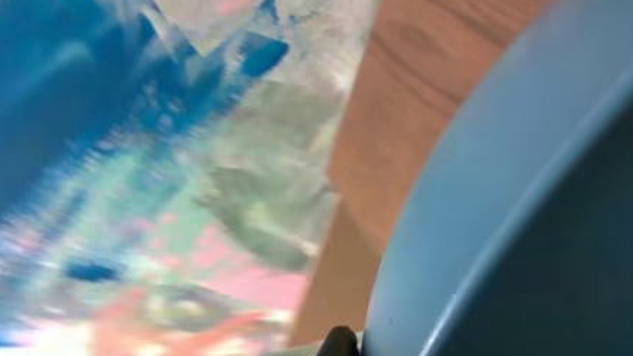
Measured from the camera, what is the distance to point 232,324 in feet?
2.546

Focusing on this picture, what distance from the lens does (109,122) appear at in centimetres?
50.4

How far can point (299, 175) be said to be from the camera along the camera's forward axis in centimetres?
64.1

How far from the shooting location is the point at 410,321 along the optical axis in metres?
0.063

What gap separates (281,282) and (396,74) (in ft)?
1.355

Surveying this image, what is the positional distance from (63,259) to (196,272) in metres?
0.164

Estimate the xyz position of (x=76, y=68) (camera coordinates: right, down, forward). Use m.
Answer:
(-0.222, -0.102, 0.463)

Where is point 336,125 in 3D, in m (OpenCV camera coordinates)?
(0.028, -0.068, 0.610)

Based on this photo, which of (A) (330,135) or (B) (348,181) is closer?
(B) (348,181)

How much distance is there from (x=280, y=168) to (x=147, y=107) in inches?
7.14

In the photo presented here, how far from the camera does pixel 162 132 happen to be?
1.744ft

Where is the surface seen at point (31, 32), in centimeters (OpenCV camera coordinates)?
(-24.4, -12.5, 43.3)

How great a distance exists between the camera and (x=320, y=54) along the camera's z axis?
0.545 m

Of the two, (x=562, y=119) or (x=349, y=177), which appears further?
(x=349, y=177)

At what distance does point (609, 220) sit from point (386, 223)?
1.333 feet

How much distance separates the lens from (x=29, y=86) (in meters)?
0.457

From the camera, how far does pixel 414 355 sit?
59mm

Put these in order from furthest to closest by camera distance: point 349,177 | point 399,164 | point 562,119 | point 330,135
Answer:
point 330,135
point 349,177
point 399,164
point 562,119

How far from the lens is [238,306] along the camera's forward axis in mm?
755

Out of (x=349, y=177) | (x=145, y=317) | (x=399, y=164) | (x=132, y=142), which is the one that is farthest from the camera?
(x=145, y=317)

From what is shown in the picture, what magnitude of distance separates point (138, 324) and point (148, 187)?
0.244 meters

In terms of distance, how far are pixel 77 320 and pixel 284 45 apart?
44.9cm

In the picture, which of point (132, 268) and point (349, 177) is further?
point (132, 268)
